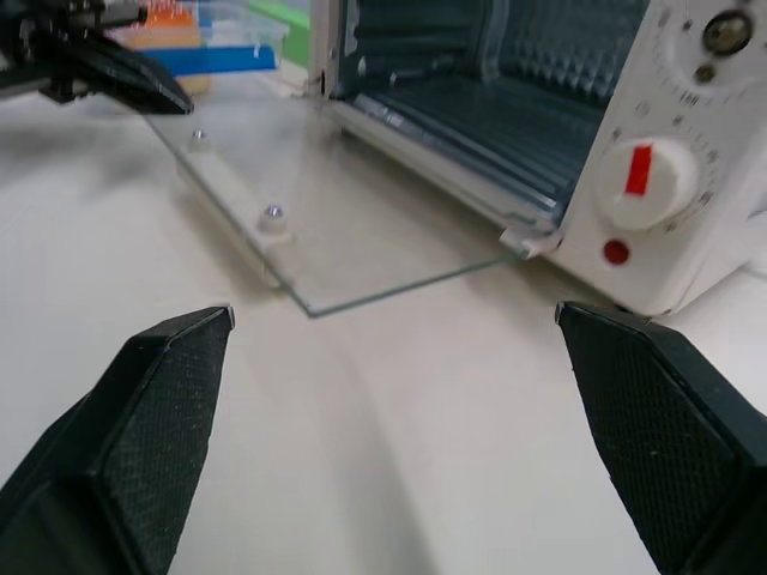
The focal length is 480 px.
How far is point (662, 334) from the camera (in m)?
0.07
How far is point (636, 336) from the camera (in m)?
0.07
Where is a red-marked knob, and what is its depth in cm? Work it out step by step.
Location: (642, 181)
Endpoints: (645, 138), (645, 229)
Size in the image = 229 - 138 = 91 px
Actual size ~ 4.0 cm
Distance = focal length * actual size / size in the image = 480 * 4.0 / 91 = 21.1 cm
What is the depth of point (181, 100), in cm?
27.9
